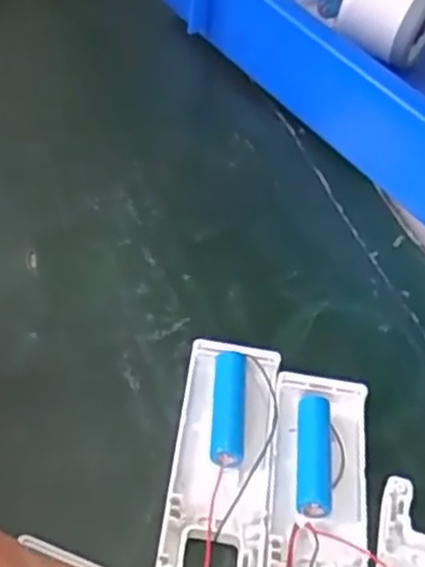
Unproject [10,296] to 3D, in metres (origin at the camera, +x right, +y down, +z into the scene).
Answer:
(-0.096, 0.006, 0.362)

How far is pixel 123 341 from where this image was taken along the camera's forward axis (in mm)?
353

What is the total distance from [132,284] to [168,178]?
0.079 m

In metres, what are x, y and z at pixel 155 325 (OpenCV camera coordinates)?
(-0.027, 0.020, 0.360)

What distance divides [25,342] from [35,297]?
2.5 cm

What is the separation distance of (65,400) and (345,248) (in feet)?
0.538

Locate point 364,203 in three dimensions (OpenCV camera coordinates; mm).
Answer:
(85, -45, 427)

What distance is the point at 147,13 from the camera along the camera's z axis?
50.3 centimetres

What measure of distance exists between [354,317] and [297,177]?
3.82 inches

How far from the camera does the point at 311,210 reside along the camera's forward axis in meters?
0.415

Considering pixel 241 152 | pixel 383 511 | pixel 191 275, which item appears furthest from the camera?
pixel 241 152

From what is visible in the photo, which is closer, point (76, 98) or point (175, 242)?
point (175, 242)

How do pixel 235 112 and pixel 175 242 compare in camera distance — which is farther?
pixel 235 112

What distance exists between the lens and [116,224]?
1.299 feet

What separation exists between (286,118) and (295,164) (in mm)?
36

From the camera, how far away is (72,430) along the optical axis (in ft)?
1.055

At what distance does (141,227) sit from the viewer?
39.5 cm

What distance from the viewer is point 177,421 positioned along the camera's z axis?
325mm

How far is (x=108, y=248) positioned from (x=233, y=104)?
13.8 centimetres

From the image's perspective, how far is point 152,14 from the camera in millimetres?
502

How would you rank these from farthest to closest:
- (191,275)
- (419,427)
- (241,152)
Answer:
(241,152) → (191,275) → (419,427)

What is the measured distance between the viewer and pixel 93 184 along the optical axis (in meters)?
0.415

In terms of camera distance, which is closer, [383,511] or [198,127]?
[383,511]
